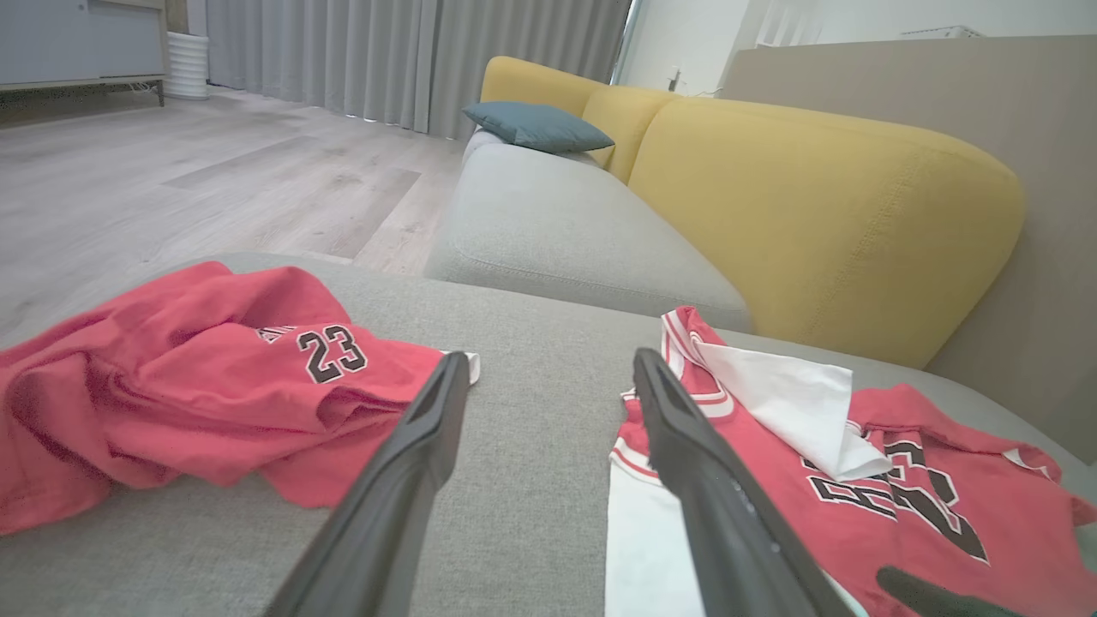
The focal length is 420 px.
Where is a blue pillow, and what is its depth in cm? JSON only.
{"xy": [538, 127], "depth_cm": 159.8}
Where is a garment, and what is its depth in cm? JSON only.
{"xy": [215, 380], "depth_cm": 19.1}
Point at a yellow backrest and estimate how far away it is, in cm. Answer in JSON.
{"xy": [851, 215], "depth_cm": 63.0}
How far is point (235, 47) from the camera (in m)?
2.999
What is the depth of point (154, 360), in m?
0.188
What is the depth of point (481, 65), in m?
3.241
